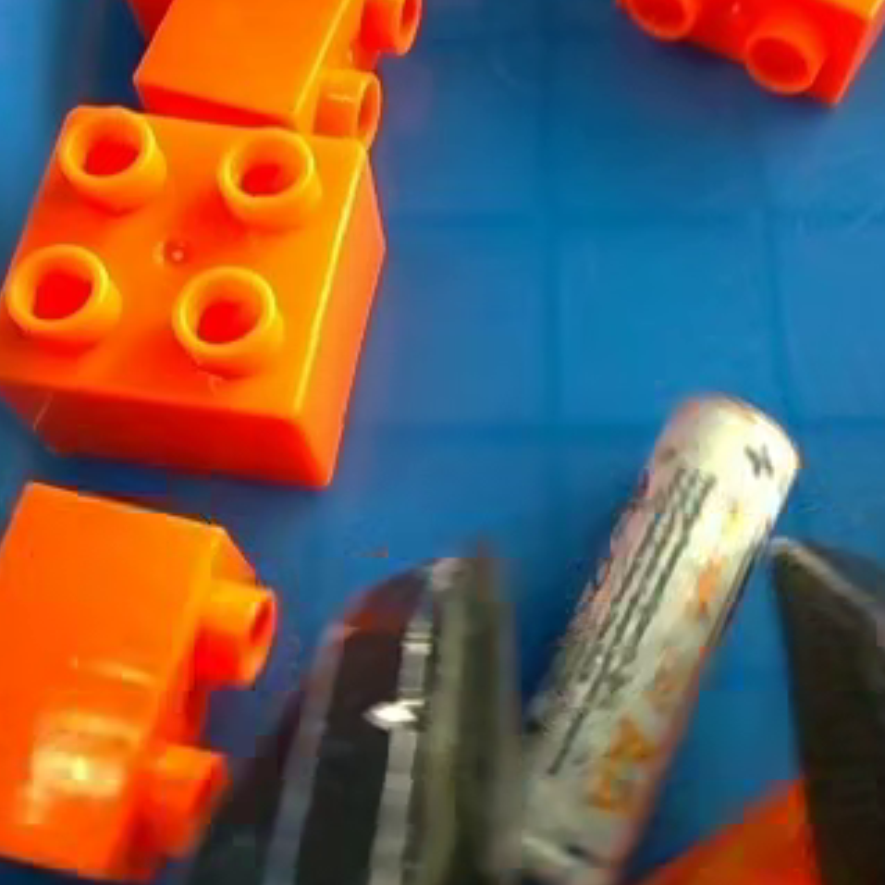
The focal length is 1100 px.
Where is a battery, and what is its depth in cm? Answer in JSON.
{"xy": [692, 531], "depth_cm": 10.4}
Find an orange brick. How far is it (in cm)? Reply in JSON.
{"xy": [178, 317], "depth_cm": 9.9}
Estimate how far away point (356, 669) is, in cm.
7.3
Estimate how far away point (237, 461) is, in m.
0.112
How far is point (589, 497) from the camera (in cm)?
11.7
